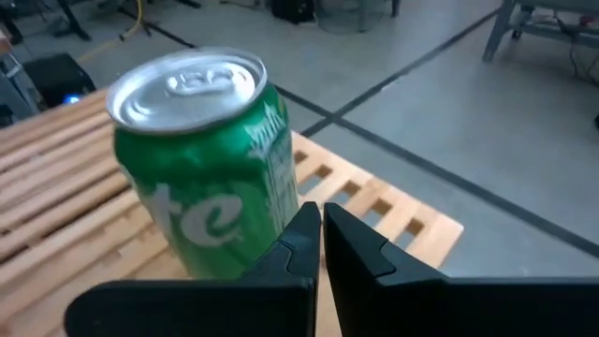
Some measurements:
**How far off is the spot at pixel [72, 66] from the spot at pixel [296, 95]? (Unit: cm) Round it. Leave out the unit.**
137

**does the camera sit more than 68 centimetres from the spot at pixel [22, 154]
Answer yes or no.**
no

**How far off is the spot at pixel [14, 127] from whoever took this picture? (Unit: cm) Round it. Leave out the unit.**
32

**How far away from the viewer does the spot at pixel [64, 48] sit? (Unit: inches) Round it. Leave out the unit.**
127

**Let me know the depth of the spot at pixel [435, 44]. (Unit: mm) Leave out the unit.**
2737

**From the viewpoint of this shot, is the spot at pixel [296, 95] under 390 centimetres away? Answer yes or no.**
yes

